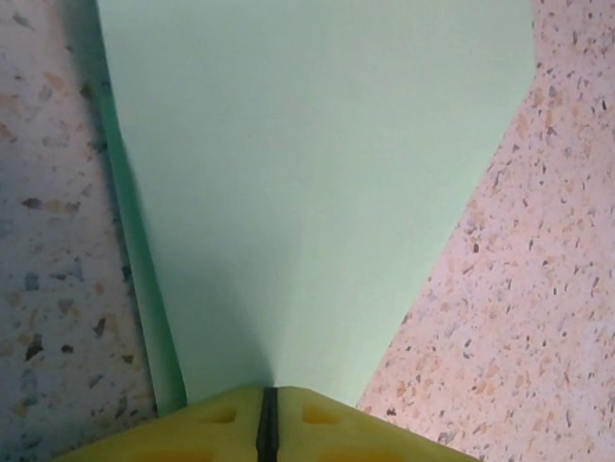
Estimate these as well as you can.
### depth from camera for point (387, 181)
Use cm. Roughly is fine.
Roughly 10 centimetres.

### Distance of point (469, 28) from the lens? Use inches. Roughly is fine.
Approximately 4 inches.

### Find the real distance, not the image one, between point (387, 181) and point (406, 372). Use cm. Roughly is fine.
About 4 centimetres.

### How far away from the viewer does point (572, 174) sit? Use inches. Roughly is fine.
I'd estimate 6 inches.

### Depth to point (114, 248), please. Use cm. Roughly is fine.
The camera is 7 centimetres from point (114, 248).

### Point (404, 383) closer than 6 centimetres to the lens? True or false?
false

